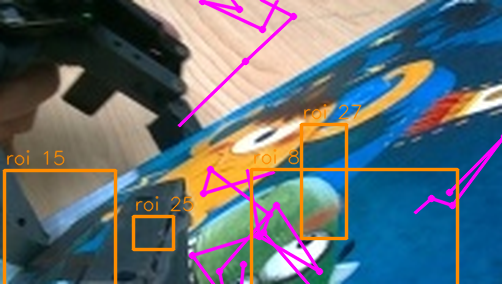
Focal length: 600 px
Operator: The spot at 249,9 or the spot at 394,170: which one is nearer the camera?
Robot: The spot at 394,170 is closer.
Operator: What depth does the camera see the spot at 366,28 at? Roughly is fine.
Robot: 468mm, roughly.
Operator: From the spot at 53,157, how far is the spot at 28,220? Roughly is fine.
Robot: Close to 125mm.
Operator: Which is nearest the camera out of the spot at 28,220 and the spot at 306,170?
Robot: The spot at 306,170 is the nearer one.
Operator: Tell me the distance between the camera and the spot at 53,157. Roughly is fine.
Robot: It's roughly 317mm from the lens.
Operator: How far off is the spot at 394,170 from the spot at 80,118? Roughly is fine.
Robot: About 262mm, straight-line.
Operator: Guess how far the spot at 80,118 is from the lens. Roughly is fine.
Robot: About 347mm.
